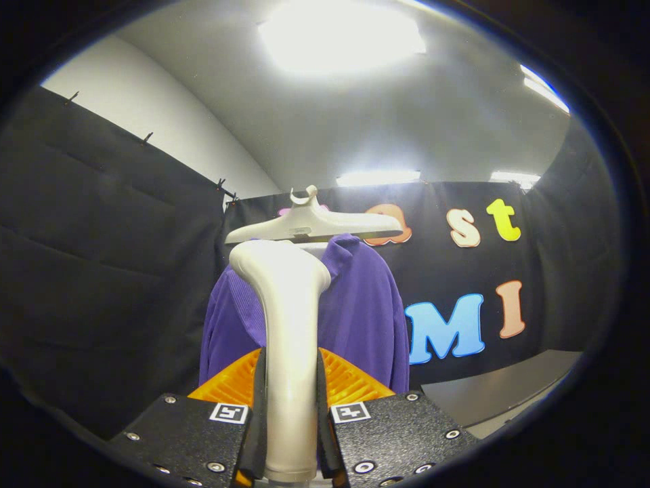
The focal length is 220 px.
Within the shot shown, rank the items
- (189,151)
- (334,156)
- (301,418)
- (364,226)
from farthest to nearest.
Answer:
(334,156), (189,151), (364,226), (301,418)

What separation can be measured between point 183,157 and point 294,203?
1462mm

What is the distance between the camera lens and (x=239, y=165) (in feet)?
7.084

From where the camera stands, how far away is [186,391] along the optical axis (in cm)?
57.9

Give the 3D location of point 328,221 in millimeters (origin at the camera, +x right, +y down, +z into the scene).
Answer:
(8, -49, 428)

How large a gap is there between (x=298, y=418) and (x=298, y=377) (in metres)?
0.027

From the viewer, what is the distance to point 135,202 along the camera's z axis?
0.638m

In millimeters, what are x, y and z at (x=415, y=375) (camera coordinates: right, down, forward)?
(386, 579, 681)

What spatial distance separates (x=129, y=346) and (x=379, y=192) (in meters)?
1.382

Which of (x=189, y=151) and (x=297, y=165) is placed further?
(x=297, y=165)

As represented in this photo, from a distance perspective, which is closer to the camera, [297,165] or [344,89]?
[344,89]

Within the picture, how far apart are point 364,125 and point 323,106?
0.491 m

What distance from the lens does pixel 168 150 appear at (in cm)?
114.9

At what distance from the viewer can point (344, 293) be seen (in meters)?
0.333

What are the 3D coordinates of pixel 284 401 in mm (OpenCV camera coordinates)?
(-16, 90, 83)

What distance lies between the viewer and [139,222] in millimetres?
645

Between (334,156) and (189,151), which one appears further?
(334,156)

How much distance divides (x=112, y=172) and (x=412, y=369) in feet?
4.875

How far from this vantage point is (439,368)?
2.188 feet

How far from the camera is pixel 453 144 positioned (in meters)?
2.001

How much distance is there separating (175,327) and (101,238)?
0.503m

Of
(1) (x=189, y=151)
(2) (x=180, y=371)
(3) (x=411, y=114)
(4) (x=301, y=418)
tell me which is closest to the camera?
(4) (x=301, y=418)

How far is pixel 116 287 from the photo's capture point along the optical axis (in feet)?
1.620
